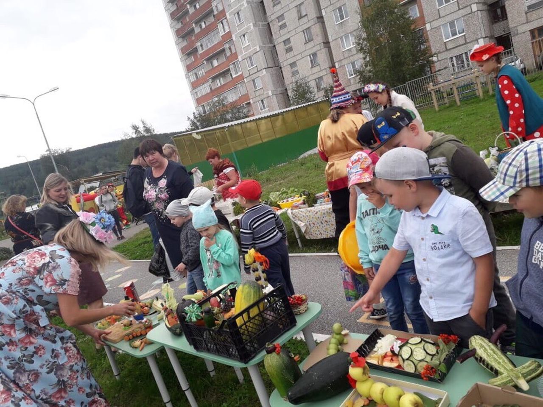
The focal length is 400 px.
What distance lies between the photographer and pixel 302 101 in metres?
34.2

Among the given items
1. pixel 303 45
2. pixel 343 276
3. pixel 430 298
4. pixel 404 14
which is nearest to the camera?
pixel 430 298

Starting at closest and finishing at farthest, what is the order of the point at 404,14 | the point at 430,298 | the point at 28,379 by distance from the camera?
the point at 430,298, the point at 28,379, the point at 404,14

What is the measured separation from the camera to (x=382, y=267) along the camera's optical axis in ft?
7.69

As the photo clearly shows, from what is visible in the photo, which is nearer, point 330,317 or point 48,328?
point 48,328

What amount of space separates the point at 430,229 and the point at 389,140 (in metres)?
0.78

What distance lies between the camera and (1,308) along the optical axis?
270cm

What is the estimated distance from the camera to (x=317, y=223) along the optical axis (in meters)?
6.37

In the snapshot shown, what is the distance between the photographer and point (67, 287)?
9.12ft

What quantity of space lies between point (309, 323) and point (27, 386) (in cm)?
198

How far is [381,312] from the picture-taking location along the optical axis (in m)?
4.08

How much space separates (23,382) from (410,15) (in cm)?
3031

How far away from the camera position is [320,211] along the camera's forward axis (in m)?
6.20

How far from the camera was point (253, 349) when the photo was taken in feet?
7.83

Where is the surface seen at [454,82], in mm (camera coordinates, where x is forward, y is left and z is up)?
(16828, -7616, 5039)

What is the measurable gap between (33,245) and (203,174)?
39.8 feet

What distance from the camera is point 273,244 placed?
387 cm

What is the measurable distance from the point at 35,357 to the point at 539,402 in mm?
2962

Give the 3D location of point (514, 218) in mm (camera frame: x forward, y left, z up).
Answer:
(5098, -3061, -184)

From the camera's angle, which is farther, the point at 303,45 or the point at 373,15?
the point at 303,45

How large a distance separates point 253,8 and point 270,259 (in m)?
41.9

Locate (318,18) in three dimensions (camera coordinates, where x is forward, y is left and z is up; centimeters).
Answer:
(3500, -409, 1602)
